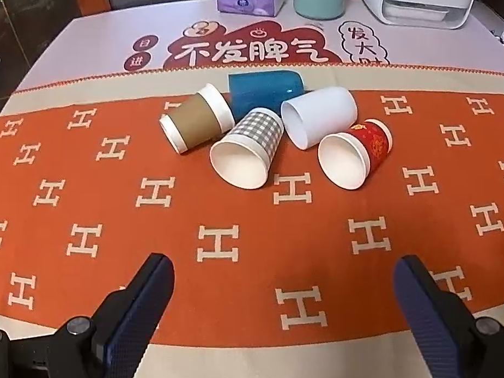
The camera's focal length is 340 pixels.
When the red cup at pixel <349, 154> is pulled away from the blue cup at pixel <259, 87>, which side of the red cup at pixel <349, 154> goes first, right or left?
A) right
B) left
A
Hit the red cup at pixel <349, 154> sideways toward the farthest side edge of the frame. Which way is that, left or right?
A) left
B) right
A
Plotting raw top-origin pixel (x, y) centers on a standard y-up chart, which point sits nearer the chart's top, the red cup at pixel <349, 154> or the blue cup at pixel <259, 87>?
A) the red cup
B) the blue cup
A
